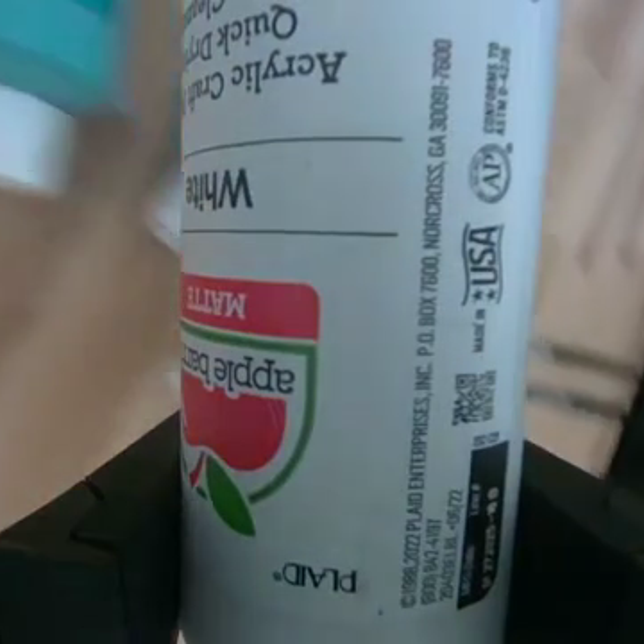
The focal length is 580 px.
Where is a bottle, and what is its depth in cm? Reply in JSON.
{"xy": [365, 106], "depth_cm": 5.8}
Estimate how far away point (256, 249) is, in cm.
6.4
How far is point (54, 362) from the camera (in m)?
0.187
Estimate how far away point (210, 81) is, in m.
0.067
